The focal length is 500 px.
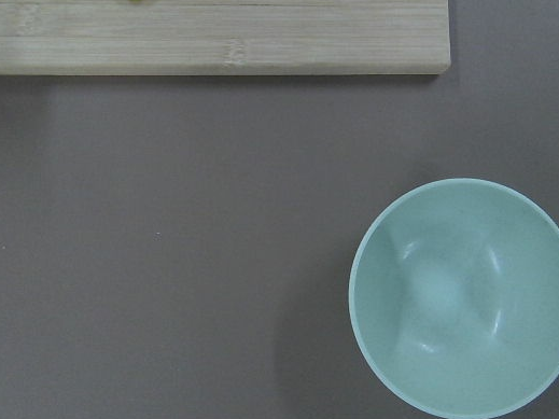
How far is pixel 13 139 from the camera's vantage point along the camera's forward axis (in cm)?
32.9

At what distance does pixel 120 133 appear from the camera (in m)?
0.333

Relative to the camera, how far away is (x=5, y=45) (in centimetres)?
31.7

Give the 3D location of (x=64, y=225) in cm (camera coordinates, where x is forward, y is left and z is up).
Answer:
(32.8, 14.0, -1.1)

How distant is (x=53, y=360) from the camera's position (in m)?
0.323

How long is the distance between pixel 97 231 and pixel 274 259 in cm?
11.7

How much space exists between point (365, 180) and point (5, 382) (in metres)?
0.267

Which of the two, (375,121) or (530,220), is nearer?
(530,220)

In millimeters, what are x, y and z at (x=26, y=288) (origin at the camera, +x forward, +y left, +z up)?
(325, 163, -51)

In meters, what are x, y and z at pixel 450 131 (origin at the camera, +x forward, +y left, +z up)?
(0.345, -0.118, 0.054)

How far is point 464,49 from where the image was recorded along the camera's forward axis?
348 millimetres

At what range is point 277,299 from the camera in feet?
1.091

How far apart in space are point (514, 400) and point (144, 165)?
266 mm

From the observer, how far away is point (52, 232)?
32.7 cm

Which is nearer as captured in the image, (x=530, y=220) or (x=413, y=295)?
(x=530, y=220)

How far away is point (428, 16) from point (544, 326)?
0.210m

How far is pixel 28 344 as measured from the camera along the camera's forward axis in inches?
12.71

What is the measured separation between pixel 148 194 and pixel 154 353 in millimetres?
104

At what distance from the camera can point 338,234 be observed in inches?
13.27

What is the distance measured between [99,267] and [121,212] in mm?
38
